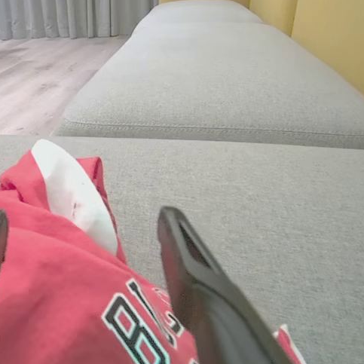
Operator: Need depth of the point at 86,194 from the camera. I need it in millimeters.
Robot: Roughly 158 millimeters.
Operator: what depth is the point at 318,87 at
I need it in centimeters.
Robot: It's roughly 73.9 centimeters from the lens.
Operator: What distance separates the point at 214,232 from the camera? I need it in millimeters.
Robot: The depth is 280 millimeters.
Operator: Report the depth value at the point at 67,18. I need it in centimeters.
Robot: Its depth is about 341.7 centimeters.
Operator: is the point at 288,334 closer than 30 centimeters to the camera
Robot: Yes.
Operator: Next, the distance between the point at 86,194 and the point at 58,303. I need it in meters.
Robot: I get 0.060 meters.
